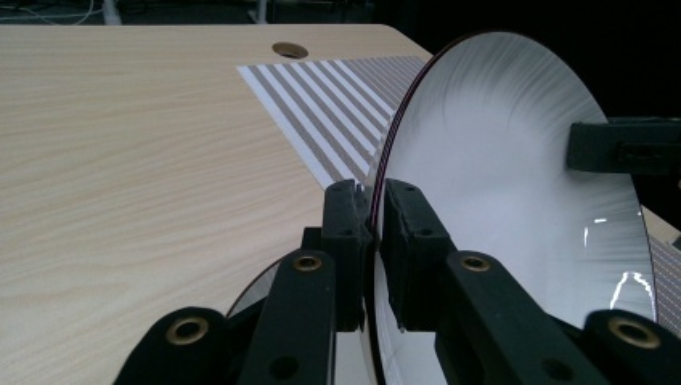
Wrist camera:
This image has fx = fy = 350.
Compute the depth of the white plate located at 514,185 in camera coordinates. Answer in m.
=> 0.18 meters
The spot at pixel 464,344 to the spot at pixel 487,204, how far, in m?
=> 0.12 meters
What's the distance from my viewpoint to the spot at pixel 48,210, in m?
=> 0.23 meters
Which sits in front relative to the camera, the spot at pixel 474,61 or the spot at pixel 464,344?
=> the spot at pixel 464,344
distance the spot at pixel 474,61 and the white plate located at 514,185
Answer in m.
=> 0.07 meters
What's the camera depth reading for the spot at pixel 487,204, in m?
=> 0.17 meters
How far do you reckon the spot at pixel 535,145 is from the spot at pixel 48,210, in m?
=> 0.30 meters
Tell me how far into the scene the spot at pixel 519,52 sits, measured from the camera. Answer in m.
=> 0.15 meters
